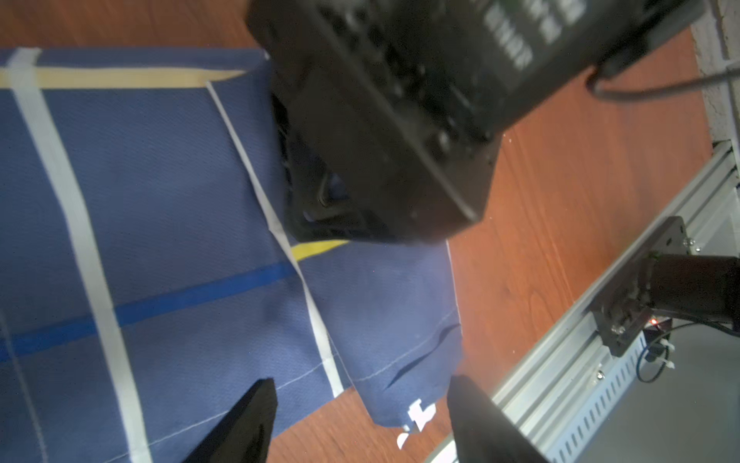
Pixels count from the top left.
To reach the cloth at (159,200), the hand has to go left.
The cloth at (159,200) appears at a camera distance of 13.5 centimeters.
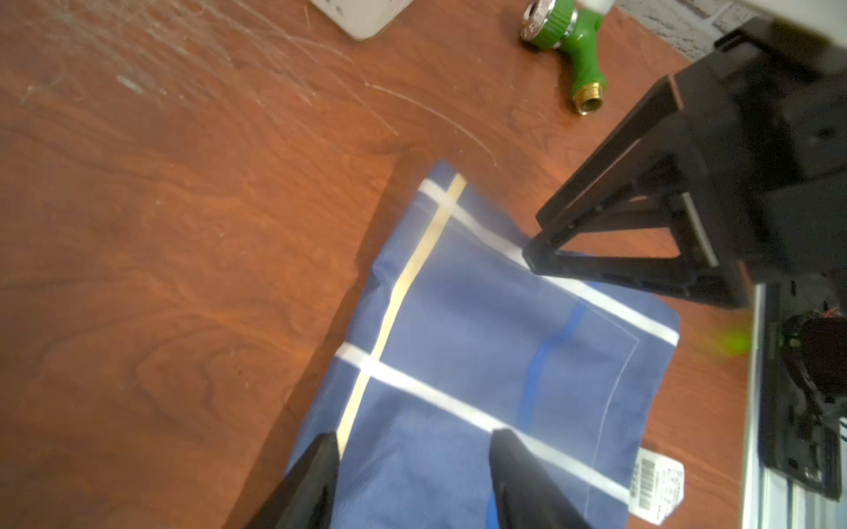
To reach the green hose fitting at (585,55), the hand has to go right.
The green hose fitting at (585,55) appears at a camera distance of 25.8 centimeters.
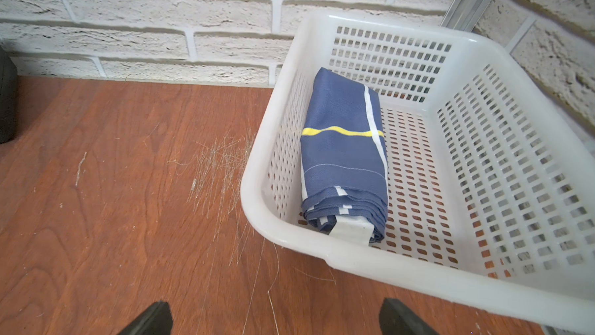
To reach the white basket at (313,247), the hand has to go right.
The white basket appears at a camera distance of 12.7 centimeters.
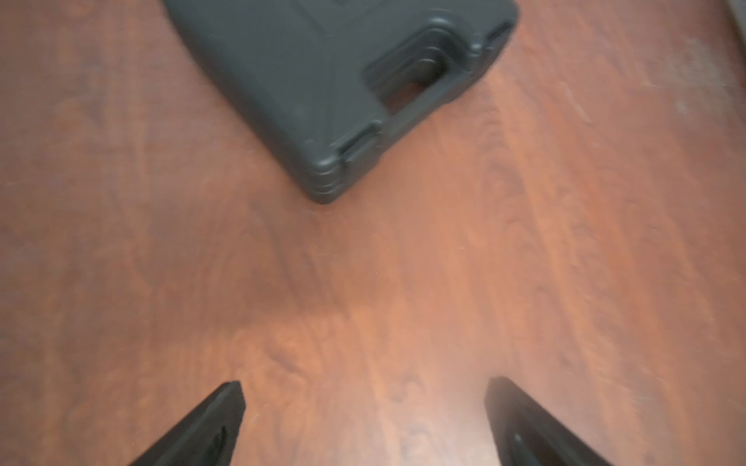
To reach the shut black plastic case at (343,80), the hand has to go left.
The shut black plastic case at (343,80) appears at a camera distance of 18.2 centimeters.
